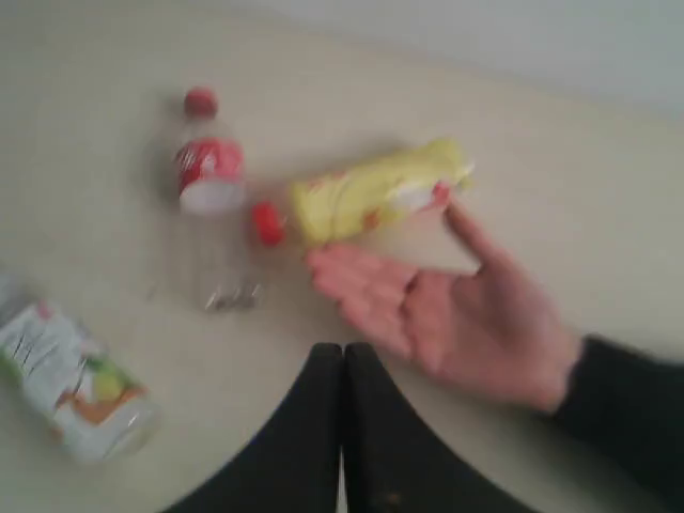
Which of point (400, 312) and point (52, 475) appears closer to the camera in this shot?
point (400, 312)

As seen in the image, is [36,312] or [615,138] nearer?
[36,312]

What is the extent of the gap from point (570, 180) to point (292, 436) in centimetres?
49.0

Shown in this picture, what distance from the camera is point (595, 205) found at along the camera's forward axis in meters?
0.490

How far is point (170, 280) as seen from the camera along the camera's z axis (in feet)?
1.551

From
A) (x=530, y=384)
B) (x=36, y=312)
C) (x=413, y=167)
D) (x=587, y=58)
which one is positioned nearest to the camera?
(x=530, y=384)

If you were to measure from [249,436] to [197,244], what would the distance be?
0.179 metres

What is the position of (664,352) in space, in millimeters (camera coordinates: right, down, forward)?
(258, 92, 423)

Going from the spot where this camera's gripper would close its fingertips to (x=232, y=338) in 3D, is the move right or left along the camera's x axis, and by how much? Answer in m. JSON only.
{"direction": "left", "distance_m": 0.091}

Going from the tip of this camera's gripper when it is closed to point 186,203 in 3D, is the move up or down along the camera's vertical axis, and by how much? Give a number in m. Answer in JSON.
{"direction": "up", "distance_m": 0.060}

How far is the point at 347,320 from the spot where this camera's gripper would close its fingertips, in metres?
0.233

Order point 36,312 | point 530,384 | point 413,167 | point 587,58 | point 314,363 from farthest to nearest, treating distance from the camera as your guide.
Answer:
1. point 587,58
2. point 413,167
3. point 36,312
4. point 530,384
5. point 314,363

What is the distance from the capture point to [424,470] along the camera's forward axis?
0.070 m

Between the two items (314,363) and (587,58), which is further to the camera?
(587,58)

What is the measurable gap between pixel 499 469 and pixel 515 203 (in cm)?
23.2

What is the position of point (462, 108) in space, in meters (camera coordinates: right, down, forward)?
(0.128, -0.135, 0.555)

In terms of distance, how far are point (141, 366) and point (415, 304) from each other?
0.237 m

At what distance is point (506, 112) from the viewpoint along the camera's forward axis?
0.549 meters

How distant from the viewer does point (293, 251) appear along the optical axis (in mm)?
479

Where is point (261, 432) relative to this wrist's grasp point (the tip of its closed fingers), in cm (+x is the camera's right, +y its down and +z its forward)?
(-1.1, -0.2, -4.0)

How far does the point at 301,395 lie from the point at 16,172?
0.553 m

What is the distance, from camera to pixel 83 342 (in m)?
0.392

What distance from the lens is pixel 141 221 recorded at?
0.504 meters

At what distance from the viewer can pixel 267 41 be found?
2.024ft

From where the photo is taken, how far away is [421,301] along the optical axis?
0.359 m

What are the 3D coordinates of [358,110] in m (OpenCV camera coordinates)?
(0.019, -0.134, 0.560)

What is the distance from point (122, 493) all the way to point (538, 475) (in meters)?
0.307
